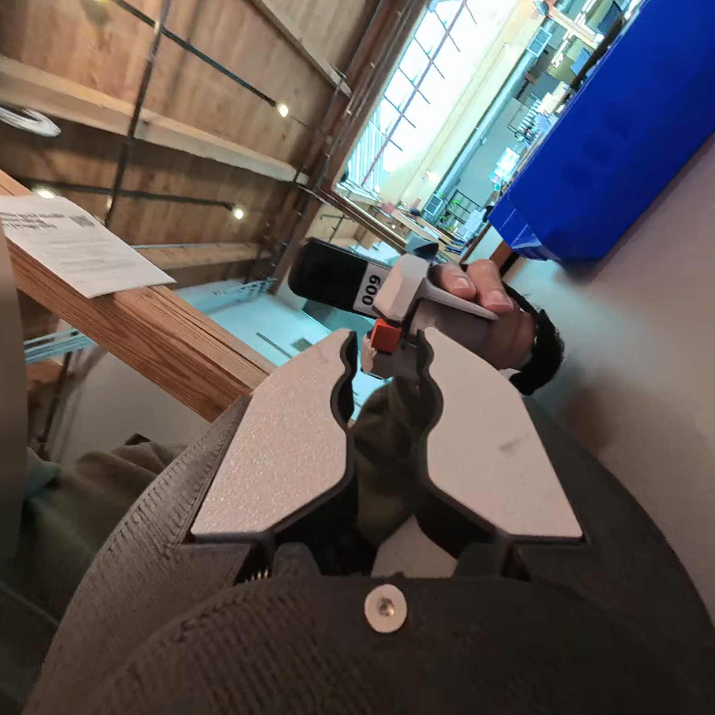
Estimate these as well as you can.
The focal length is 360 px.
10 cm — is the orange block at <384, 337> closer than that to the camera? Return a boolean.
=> False
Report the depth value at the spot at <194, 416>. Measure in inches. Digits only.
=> 144.8
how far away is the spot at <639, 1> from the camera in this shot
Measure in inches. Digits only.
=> 118.8
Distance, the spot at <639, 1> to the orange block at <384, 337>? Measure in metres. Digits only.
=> 4.974
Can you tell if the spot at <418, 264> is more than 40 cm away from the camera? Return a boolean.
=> False
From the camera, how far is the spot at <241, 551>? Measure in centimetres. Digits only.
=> 6.2
